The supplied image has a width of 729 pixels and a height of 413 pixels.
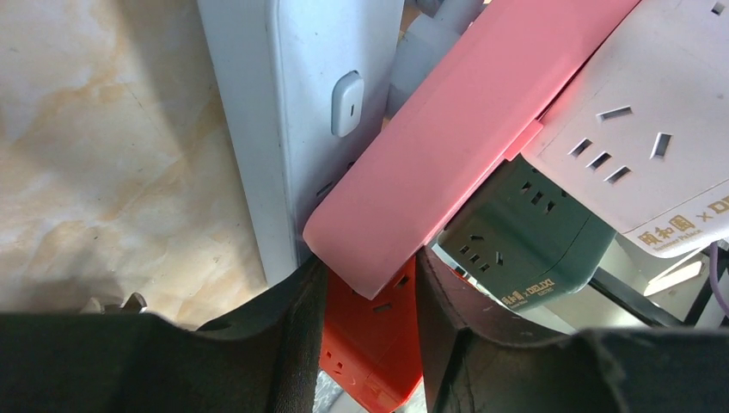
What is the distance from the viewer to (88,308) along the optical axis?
11.0 centimetres

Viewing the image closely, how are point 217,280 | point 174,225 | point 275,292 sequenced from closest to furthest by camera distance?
point 275,292 < point 174,225 < point 217,280

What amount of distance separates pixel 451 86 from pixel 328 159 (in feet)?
0.14

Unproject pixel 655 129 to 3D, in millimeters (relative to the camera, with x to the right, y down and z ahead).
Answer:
(70, -19, 91)

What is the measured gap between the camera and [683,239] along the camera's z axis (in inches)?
4.13

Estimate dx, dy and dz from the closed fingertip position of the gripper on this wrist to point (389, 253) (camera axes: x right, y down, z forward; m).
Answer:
(0.006, -0.005, -0.035)

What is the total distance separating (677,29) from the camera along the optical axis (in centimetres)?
8.1

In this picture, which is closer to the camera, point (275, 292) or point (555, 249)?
point (275, 292)

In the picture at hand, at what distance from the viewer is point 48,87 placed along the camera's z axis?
0.07 metres

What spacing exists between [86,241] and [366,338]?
0.321ft

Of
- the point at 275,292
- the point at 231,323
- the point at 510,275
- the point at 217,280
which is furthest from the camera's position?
the point at 510,275

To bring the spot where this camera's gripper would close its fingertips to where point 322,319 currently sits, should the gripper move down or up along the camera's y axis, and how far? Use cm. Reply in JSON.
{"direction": "down", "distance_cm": 2.2}

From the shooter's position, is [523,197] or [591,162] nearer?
[591,162]

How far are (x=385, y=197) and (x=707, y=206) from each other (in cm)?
8.5

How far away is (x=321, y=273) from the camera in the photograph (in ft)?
0.39

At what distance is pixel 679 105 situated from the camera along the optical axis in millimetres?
85

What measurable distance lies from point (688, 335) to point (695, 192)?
0.274 ft

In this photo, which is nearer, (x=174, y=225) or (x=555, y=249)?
(x=174, y=225)

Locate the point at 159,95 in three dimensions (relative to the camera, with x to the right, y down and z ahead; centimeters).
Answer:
(-5.1, -2.7, 8.9)

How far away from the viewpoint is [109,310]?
0.12 meters

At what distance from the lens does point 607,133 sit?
9.8 centimetres

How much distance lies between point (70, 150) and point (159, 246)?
0.153 feet

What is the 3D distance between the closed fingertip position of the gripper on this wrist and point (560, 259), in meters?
0.09

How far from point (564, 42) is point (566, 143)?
2.7cm

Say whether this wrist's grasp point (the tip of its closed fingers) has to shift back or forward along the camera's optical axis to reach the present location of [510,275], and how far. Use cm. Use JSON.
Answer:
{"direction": "forward", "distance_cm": 3.5}

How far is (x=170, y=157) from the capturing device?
103 millimetres

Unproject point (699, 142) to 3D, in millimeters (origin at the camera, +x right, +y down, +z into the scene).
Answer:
(78, -15, 87)
